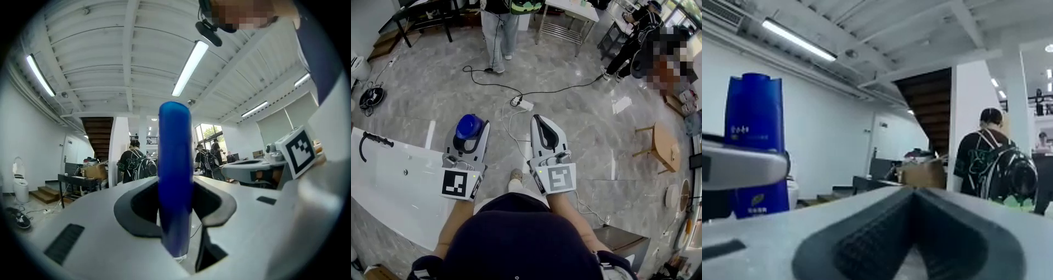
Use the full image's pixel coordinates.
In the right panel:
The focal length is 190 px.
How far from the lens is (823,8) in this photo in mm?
2092

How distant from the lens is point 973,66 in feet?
9.96

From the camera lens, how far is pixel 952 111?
8.217 feet

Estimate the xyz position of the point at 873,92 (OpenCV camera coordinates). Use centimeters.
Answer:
(-10.3, -102.1, 416.9)

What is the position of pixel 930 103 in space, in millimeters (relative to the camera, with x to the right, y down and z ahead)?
(1059, -723, 3700)

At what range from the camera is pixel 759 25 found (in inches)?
105.28

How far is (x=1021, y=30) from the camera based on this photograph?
1.62m

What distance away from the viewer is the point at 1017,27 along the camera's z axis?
1.65 meters

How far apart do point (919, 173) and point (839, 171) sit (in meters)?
2.37

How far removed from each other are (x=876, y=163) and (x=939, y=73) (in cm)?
191.3

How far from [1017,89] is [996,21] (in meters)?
0.90

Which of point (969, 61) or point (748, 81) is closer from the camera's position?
point (748, 81)

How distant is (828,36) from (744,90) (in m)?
2.71

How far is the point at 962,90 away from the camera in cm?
259.5

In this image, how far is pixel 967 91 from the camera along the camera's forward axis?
8.991 ft

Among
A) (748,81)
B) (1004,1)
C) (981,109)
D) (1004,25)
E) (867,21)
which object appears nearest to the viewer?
(748,81)

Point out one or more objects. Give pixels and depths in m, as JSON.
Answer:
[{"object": "bottle", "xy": [755, 141], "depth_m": 0.160}]
